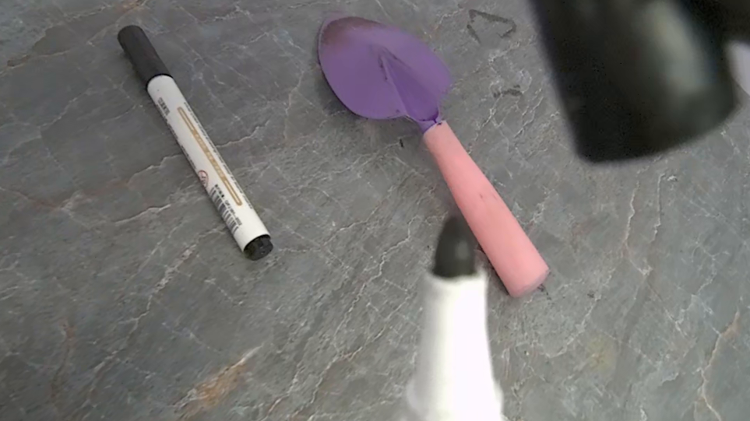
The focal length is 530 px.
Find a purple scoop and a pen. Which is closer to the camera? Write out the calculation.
Purple scoop: at (385, 74), depth ~ 30.8 cm
Pen: at (251, 236), depth ~ 24.5 cm
Depths: 24.5 < 30.8
Answer: pen
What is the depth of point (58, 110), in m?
0.25
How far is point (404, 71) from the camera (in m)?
0.31
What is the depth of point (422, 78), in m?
0.31
